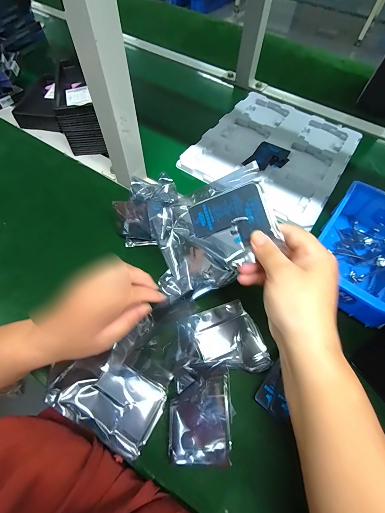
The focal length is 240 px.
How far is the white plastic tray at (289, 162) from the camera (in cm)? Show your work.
Opposite edges: (189, 146), (321, 212)
Physical size: about 30.5 cm
Size in pixels = sqrt((321 - 189)^2 + (212 - 146)^2) = 148 px
Distance = focal length * physical size / size in pixels = 240 * 30.5 / 148 = 49.5 cm
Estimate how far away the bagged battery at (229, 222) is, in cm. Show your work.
Opposite edges: (174, 231), (262, 187)
Physical size: about 10.1 cm
Size in pixels = sqrt((262 - 174)^2 + (231 - 187)^2) = 98 px
Distance = focal length * physical size / size in pixels = 240 * 10.1 / 98 = 24.7 cm
